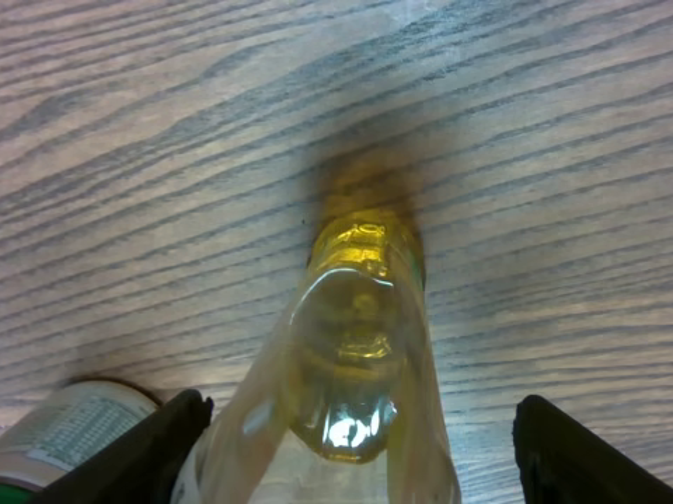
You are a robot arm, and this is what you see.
(1) distance camera pixel <41, 261>
Use mm.
Solution: 200
(2) Tell me how much more distant pixel <547, 373> is than pixel <592, 80>. Use mm.
Solution: 35
(3) How far does pixel <362, 23> lie from the point of view of this shot? Use mm.
Solution: 156
(4) Check whether the distance from the camera to pixel <30, 297> is below 370 mm. Reply YES or NO.
Solution: YES
